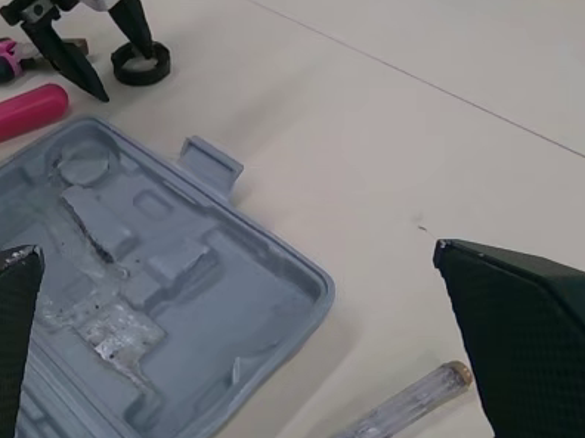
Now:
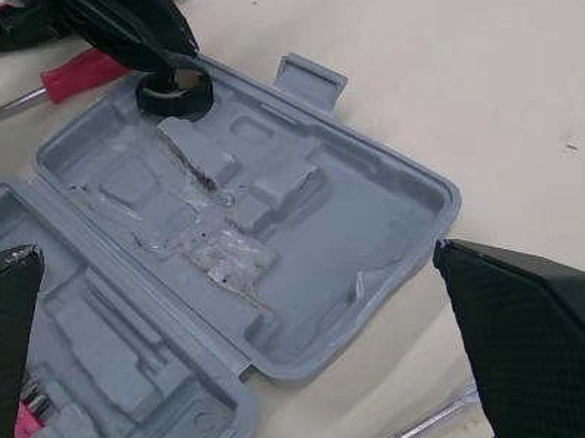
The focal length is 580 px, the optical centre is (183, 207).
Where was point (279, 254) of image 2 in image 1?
[167, 332]
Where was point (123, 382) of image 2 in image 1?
out of view
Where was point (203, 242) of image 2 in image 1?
[95, 315]
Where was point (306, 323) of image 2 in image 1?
[185, 404]
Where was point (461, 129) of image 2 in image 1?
[343, 220]
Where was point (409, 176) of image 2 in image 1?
[292, 264]
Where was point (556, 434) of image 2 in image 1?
on the gripper
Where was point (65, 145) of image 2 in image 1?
out of view
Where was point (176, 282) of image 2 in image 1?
[64, 356]
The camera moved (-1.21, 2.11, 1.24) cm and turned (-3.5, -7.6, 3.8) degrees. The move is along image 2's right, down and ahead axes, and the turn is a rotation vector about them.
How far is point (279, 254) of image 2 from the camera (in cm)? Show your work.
Same point in image 1: (167, 332)
Lens distortion: small
Corrected for the turn = (167, 332) rotated by (3.5, 7.6, -3.8) degrees = (251, 294)
Shift in y = 294 - 254 = 40 px
Pixels from centre = 294 - 207 = 87 px
Depth = (focal length * move down - pixels from centre * move ahead) / shift = (580 * 2.11 - 87 * 1.24) / 40 = (1223.8 - 107.88) / 40 = 1115.92 / 40 = 27.9 cm
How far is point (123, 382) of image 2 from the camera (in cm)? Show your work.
Same point in image 1: out of view, so can't triangulate
Estimated depth ≈ 24.2 cm
